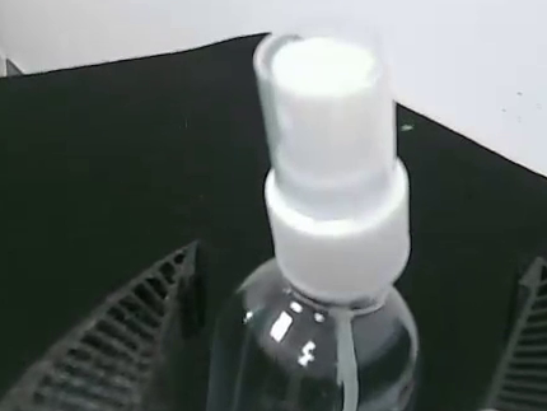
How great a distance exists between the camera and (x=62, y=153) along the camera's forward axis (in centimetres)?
30.6

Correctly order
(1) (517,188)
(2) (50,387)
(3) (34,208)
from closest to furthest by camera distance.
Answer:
(2) (50,387) → (3) (34,208) → (1) (517,188)

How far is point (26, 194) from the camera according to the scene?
0.905 feet

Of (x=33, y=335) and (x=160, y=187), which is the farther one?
(x=160, y=187)

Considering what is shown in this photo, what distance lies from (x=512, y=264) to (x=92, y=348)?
0.234m

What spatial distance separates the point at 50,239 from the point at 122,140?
87 millimetres

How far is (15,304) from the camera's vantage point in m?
0.224

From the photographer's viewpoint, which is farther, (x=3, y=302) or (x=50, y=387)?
(x=3, y=302)

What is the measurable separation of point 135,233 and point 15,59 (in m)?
1.034

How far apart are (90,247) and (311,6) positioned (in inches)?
12.34

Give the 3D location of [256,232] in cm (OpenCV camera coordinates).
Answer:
(-0.8, 1.3, 27.3)

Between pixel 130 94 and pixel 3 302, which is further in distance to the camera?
pixel 130 94

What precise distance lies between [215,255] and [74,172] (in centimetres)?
9.4

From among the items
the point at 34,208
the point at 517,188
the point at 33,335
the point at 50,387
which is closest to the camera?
the point at 50,387

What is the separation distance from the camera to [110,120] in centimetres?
33.7

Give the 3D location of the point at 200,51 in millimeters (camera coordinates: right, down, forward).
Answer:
(-55, -116, 427)

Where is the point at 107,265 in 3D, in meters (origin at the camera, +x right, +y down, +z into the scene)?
(-0.070, 0.025, 0.245)

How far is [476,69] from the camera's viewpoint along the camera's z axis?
387mm

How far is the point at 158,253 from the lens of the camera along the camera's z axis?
25.3cm

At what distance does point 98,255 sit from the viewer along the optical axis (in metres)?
0.250

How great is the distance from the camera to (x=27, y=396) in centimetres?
8.7

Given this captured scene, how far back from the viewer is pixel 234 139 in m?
0.338

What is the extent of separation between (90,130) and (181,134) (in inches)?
2.01
